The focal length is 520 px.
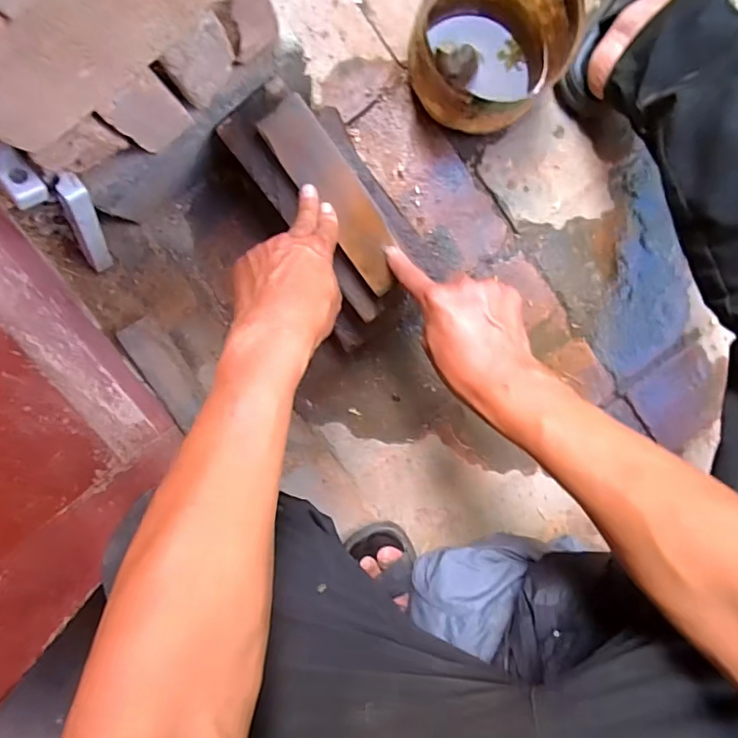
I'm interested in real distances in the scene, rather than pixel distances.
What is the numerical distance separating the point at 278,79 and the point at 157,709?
19.66 inches

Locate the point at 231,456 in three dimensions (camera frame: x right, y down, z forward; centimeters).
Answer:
(-8.0, 5.1, 30.1)

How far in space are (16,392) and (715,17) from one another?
2.472 ft

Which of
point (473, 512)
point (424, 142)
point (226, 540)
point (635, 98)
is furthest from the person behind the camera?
point (473, 512)

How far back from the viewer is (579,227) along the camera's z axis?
63.1 cm

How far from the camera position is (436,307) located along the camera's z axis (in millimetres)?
420

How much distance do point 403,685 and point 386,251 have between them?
0.36 meters

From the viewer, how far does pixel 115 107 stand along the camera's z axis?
0.39 m

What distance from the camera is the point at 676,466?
33.7 cm

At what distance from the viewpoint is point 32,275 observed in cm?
56.3

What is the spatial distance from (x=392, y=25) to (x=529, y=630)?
0.64m

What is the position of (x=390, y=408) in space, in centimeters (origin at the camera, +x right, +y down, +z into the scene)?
(2.7, 4.9, 65.7)

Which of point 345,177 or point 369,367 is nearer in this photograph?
point 345,177

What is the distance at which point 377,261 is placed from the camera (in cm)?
51.1

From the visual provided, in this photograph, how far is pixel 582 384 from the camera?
660 millimetres

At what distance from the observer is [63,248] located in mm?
607

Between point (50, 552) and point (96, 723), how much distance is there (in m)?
0.17

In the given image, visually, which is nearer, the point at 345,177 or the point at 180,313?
the point at 345,177

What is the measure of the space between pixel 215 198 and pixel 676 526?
0.55 meters

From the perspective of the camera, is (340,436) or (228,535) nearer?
(228,535)

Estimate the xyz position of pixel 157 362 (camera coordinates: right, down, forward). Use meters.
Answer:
(-0.250, -0.007, 0.615)

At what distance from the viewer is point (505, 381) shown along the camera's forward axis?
0.39 meters

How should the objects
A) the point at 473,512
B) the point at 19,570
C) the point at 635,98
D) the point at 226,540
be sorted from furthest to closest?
1. the point at 473,512
2. the point at 635,98
3. the point at 19,570
4. the point at 226,540
